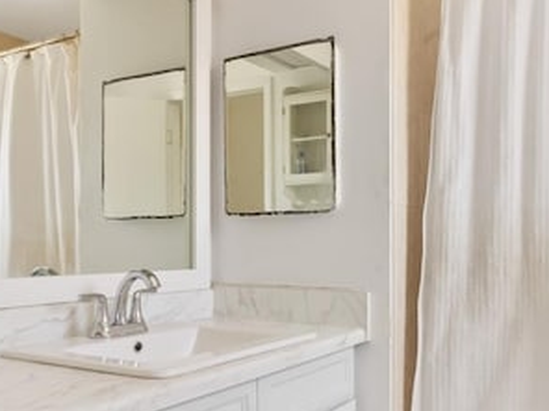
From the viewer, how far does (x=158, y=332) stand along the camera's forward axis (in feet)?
4.95

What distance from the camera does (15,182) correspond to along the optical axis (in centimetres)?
142

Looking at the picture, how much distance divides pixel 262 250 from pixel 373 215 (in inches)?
15.1

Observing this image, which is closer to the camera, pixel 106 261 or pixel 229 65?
pixel 106 261

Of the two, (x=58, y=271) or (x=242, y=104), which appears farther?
(x=242, y=104)

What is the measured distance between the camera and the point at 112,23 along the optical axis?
167 centimetres

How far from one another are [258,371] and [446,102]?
89cm

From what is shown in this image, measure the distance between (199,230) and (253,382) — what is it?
0.75 m

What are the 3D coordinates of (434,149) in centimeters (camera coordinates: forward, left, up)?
(155, -44, 15)

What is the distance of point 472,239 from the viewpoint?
4.88 ft

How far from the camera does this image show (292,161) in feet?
5.63

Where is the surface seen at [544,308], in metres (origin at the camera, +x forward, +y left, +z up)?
(1.38, -0.69, -0.26)

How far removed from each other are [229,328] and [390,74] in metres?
0.81

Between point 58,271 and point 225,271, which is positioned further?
point 225,271

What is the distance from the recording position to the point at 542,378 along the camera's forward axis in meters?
1.36

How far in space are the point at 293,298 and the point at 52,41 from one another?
2.97ft

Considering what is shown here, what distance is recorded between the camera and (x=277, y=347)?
1.24 m

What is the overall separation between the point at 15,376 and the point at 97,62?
2.95ft

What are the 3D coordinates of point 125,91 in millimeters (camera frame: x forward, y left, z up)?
(1705, 409, 309)

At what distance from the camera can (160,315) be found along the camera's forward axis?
167cm

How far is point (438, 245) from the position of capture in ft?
4.98
